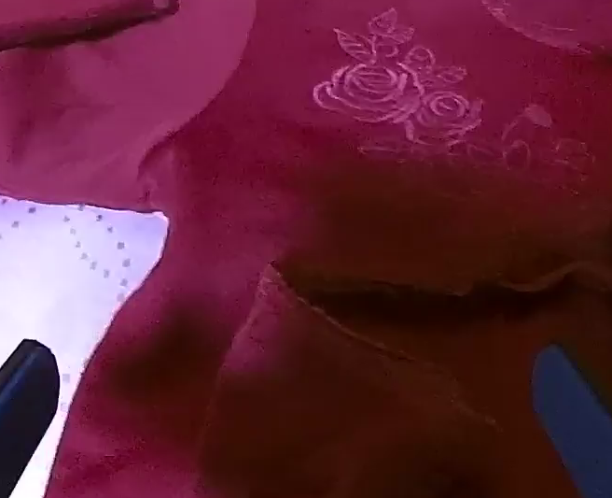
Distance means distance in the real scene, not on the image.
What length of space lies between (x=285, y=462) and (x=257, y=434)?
1.3cm

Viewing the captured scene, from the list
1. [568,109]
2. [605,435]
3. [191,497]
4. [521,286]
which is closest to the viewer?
[605,435]

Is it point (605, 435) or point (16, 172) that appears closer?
point (605, 435)

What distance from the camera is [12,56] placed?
270 millimetres

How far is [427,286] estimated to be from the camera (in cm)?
21.6

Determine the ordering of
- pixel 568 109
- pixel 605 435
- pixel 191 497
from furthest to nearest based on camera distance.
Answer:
pixel 568 109
pixel 191 497
pixel 605 435

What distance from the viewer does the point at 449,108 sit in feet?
0.88

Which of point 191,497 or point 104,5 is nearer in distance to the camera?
point 191,497

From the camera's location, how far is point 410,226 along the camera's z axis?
0.767ft

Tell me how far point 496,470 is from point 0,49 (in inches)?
12.49

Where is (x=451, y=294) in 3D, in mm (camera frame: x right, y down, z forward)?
(56, 18, 217)

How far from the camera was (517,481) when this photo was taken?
0.587 ft

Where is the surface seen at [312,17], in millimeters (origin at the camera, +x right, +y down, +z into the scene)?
(4, -127, 298)

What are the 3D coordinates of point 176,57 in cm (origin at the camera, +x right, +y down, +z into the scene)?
(-6.8, -9.9, 28.3)

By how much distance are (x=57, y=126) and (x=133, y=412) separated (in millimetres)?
151

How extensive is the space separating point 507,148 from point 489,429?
0.14 metres

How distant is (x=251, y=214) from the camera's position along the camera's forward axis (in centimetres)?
23.3

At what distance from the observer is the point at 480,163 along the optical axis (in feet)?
0.83

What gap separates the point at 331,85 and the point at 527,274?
13.0 cm

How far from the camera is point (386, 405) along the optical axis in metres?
0.18

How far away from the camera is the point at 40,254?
0.23 metres

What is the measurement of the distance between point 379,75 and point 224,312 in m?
0.15

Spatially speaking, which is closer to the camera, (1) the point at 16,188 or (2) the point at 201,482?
(2) the point at 201,482
